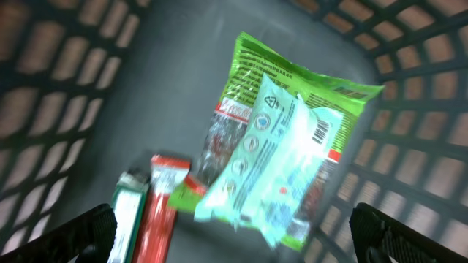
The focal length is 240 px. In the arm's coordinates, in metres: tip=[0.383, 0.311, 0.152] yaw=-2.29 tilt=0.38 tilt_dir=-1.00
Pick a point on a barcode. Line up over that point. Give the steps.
Barcode: pixel (322, 126)
Where the gripper would land: (218, 154)
Error right in the image ≈ 0.090 m
Error up in the image ≈ 0.028 m
Image right, in the arm's axes = (cos(yaw), sin(yaw)) = (cos(-2.29), sin(-2.29)) = (-0.659, -0.752)
Image up, in the arm's axes = (-sin(yaw), cos(yaw)) = (0.752, -0.659)
Move = error right × image right + error up × image up = 0.090 × (-0.659, -0.752) + 0.028 × (0.752, -0.659) = (-0.038, -0.086) m
Target = tip + move = (0.383, 0.311) + (-0.038, -0.086) = (0.345, 0.225) m
Length of the move = √((-0.038)² + (-0.086)²) = 0.094 m
Lined up to begin with (within 0.02 m)? 0.094 ≥ 0.02, so no
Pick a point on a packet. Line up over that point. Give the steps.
Packet: pixel (254, 196)
Where the gripper would land: (218, 154)
Error right in the image ≈ 0.027 m
Error up in the image ≈ -0.027 m
Image right, in the arm's axes = (cos(yaw), sin(yaw)) = (cos(-2.29), sin(-2.29)) = (-0.659, -0.752)
Image up, in the arm's axes = (-sin(yaw), cos(yaw)) = (0.752, -0.659)
Move = error right × image right + error up × image up = 0.027 × (-0.659, -0.752) + (-0.027) × (0.752, -0.659) = (-0.038, -0.003) m
Target = tip + move = (0.383, 0.311) + (-0.038, -0.003) = (0.345, 0.308) m
Length of the move = √((-0.038)² + (-0.003)²) = 0.038 m
Lined up to begin with (within 0.02 m)? 0.038 ≥ 0.02, so no
